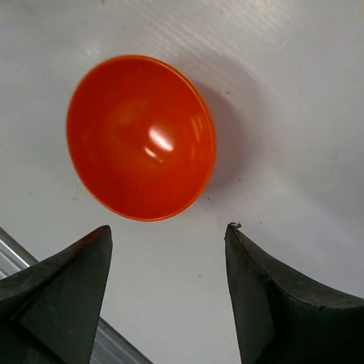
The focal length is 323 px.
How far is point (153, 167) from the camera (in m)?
0.261
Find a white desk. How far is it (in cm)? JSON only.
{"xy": [319, 106], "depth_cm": 22.0}
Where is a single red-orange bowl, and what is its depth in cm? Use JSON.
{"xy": [142, 137], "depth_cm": 25.8}
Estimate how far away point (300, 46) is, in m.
0.213
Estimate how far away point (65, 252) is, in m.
0.111
